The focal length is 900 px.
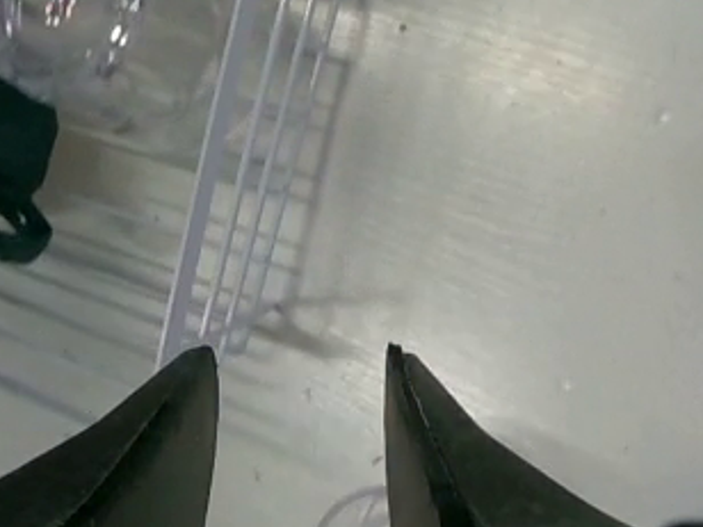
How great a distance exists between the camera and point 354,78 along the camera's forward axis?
0.379 m

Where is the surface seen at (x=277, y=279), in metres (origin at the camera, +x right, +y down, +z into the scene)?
(-0.033, 0.007, 0.394)

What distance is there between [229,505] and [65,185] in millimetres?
173

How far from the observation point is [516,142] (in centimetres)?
35.5

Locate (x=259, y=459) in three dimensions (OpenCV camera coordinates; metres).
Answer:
(-0.041, 0.087, 0.399)

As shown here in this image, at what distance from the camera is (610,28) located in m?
0.341

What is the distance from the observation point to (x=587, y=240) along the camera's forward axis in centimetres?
34.5

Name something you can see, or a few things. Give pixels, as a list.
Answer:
- clear dish rack (265, 131)

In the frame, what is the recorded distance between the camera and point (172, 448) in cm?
11.5

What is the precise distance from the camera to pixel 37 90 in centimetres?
30.0

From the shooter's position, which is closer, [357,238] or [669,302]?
[669,302]

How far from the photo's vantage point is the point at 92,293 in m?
0.430

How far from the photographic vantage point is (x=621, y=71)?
13.38 inches

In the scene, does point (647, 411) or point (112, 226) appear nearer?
point (647, 411)

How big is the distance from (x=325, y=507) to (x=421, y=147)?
15.9cm

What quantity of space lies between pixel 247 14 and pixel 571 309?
16.7 centimetres

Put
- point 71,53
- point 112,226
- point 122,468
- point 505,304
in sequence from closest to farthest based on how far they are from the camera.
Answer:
1. point 122,468
2. point 71,53
3. point 505,304
4. point 112,226

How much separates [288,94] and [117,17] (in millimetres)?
106
